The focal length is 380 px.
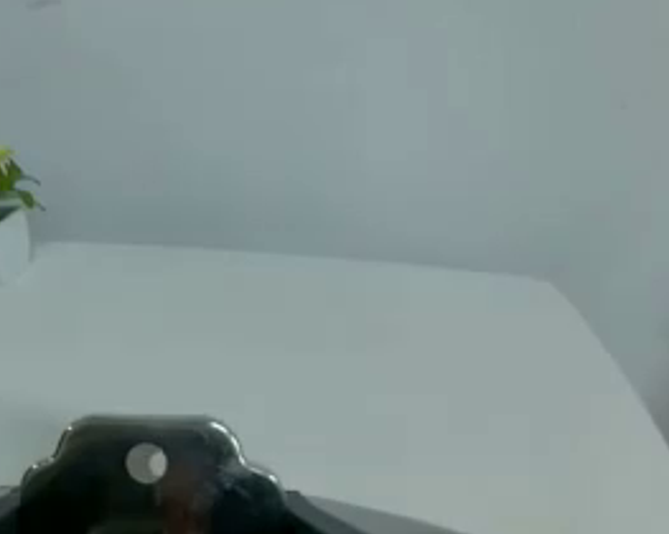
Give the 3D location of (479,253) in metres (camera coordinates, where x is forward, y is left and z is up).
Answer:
(0.550, -0.195, 0.020)

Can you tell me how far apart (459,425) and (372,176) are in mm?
311

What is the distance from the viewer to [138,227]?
491 mm

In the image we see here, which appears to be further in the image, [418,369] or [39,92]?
[39,92]

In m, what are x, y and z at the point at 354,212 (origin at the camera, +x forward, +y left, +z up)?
(0.511, -0.027, 0.069)

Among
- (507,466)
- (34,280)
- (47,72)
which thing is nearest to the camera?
(507,466)

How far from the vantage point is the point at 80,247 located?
1.201 ft

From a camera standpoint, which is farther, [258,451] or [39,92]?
[39,92]

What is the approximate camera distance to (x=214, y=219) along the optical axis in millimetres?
499

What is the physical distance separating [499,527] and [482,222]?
389mm

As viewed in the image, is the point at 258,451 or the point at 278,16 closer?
the point at 258,451

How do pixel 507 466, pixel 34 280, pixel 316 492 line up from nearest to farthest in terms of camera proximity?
pixel 316 492 < pixel 507 466 < pixel 34 280

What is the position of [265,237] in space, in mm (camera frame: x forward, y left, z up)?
(517, 89, 40)

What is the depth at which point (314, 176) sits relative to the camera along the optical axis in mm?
484

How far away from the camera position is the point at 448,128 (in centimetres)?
46.8

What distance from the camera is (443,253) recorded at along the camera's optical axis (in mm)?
547

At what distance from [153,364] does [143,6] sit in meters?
0.399

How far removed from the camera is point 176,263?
0.373 m

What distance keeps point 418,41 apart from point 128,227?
432 millimetres

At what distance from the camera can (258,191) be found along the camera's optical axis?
487mm

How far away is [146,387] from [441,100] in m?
0.429

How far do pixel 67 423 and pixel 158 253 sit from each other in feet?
0.776

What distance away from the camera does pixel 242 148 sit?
1.505 ft
